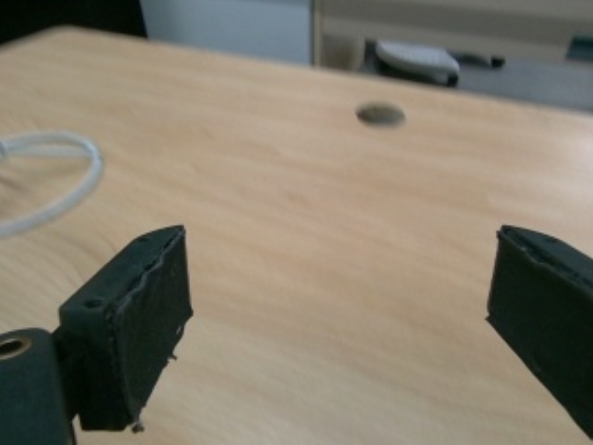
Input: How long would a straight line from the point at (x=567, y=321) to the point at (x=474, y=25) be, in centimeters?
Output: 140.6 cm.
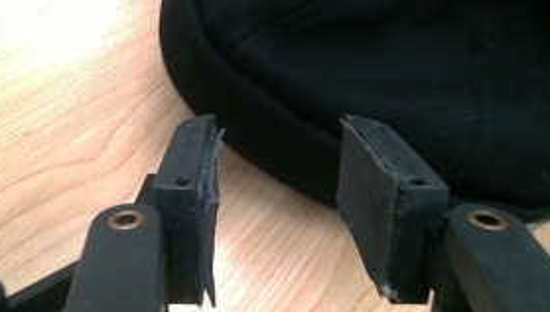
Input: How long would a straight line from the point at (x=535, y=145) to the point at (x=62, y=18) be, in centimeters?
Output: 23.0 cm.
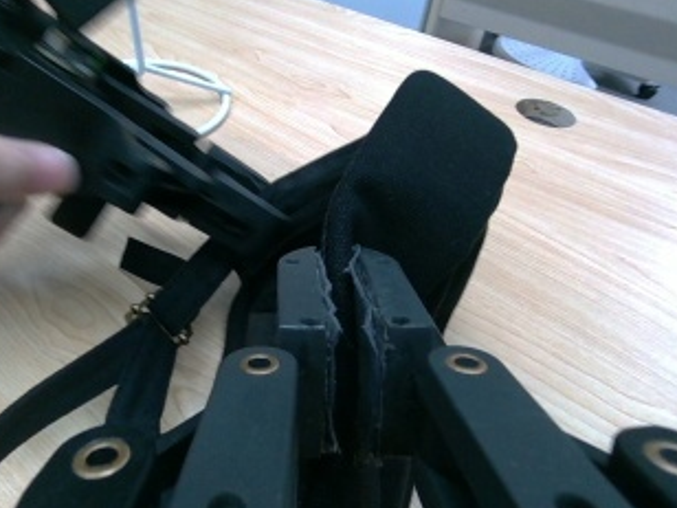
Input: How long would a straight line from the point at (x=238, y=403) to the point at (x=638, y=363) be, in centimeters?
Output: 23.8 cm.
